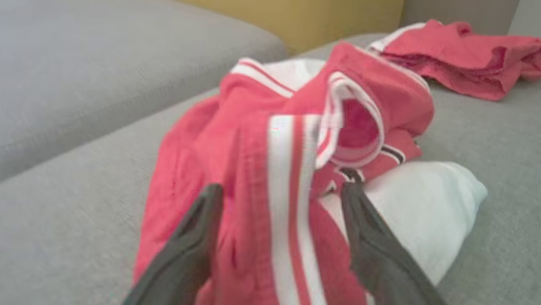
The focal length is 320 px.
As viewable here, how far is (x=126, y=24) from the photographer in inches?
23.81

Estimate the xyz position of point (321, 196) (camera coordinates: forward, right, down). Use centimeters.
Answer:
(13.1, 2.1, 1.9)

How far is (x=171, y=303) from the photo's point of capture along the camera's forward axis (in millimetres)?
66

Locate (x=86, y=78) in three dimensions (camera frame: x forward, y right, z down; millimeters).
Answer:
(447, -257, -103)

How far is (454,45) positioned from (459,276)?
9.91 inches

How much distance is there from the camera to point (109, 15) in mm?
659

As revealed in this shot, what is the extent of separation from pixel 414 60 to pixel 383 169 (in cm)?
22.4

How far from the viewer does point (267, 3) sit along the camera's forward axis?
26.70 inches

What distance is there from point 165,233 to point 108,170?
0.416 feet

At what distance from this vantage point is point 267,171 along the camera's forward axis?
0.283 ft

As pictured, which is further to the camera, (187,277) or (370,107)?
(370,107)

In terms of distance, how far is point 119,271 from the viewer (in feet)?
0.537

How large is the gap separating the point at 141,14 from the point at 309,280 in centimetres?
72.5

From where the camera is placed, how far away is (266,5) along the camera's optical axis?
682 millimetres

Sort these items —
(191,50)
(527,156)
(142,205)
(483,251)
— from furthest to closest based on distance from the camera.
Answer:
(191,50) > (527,156) > (142,205) > (483,251)

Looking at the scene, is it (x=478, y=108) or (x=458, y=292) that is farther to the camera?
(x=478, y=108)

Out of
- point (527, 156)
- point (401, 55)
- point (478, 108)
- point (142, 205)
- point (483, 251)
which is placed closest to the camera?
point (483, 251)

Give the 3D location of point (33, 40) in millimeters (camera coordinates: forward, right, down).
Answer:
(559, -416, -197)

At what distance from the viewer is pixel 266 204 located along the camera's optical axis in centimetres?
8.7

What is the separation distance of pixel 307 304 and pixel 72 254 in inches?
5.93

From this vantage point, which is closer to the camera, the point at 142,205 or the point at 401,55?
the point at 142,205

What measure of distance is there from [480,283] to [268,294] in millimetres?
126

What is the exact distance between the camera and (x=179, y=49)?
20.70 inches
